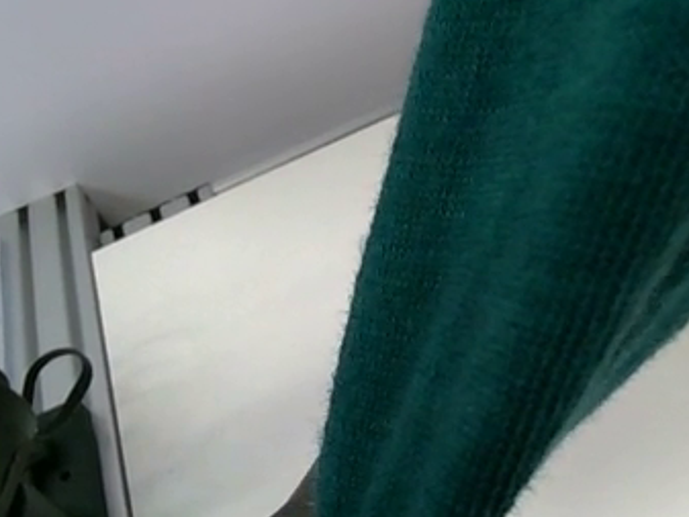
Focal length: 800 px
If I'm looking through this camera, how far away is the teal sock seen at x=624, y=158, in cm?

Approximately 6.1 cm.

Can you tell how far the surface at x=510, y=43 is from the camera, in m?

Approximately 0.069 m.

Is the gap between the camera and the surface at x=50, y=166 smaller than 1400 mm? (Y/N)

Y.

